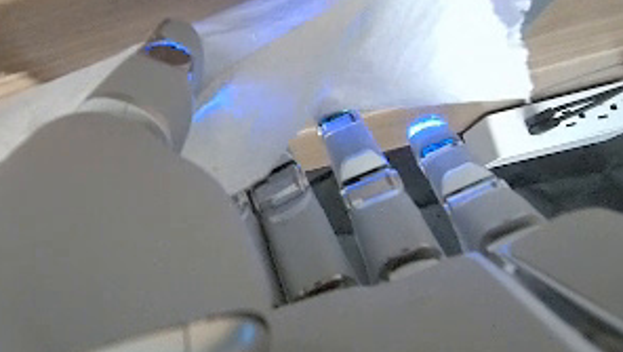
<question>Any idea how far the spot at pixel (565, 108) is from the spot at pixel (453, 125)?
(A) 19.6 centimeters
(B) 4.7 centimeters
(C) 9.6 centimeters
(D) 39.9 centimeters</question>
<answer>(C)</answer>
<question>Is the spot at pixel (565, 47) more remote from the camera than the spot at pixel (453, 125)?
(A) Yes
(B) No</question>
<answer>(B)</answer>
<question>ok so the spot at pixel (619, 24) and the spot at pixel (131, 34), which one is further away from the camera in this shot
(A) the spot at pixel (619, 24)
(B) the spot at pixel (131, 34)</question>
<answer>(A)</answer>
<question>What's the additional depth of the spot at pixel (558, 108) compared with the spot at pixel (3, 24)?
(A) 34.3 centimeters
(B) 72.6 centimeters
(C) 16.2 centimeters
(D) 7.7 centimeters</question>
<answer>(A)</answer>
<question>Give me the direct distance from the spot at pixel (558, 108) to the spot at pixel (131, 34).
(A) 43.2 centimeters
(B) 62.1 centimeters</question>
<answer>(A)</answer>
